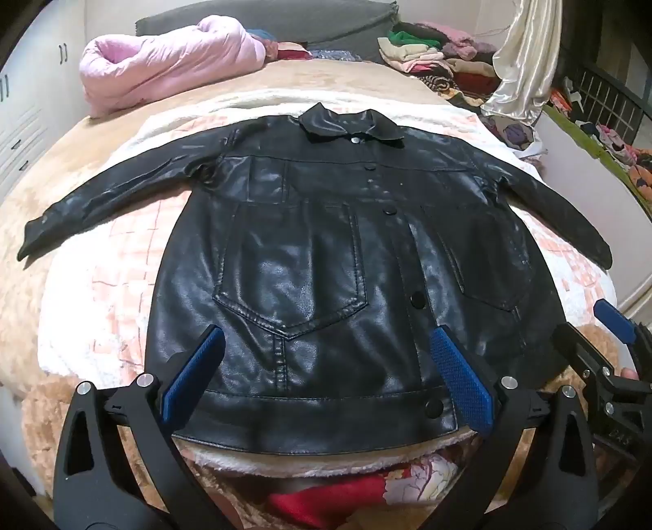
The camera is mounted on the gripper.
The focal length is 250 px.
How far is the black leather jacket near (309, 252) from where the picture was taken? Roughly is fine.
222 mm
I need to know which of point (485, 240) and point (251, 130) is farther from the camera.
Point (251, 130)
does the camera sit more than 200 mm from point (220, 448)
No
